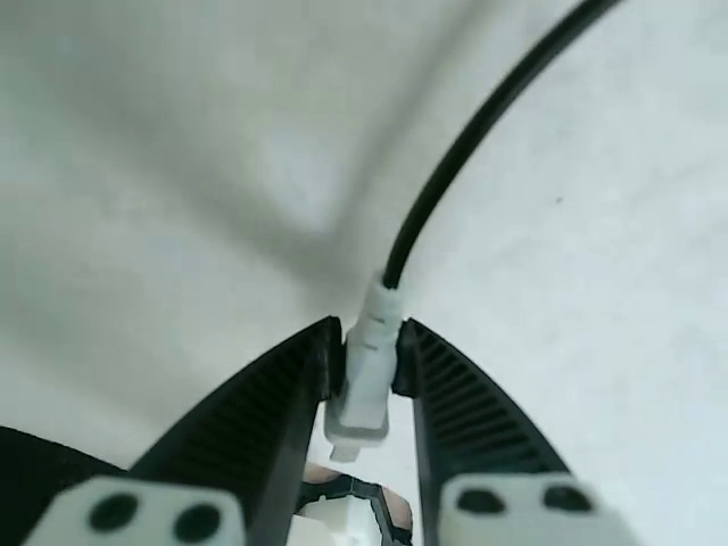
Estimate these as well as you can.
The estimated depth of the white plug at (362, 393) from the camera is 12.3 cm.
The estimated depth of the surface at (366, 99) from the camera is 9.2 cm.
The estimated depth of the surface at (370, 328) from the camera is 11.7 cm.
The estimated depth of the surface at (57, 255) from the camera is 13.3 cm.
The estimated depth of the surface at (669, 281) from the camera is 11.3 cm.
The estimated depth of the surface at (200, 123) from the camera is 10.0 cm.
Measured point to point, the surface at (659, 504) and the white plug at (362, 393) are 13.8 cm apart.
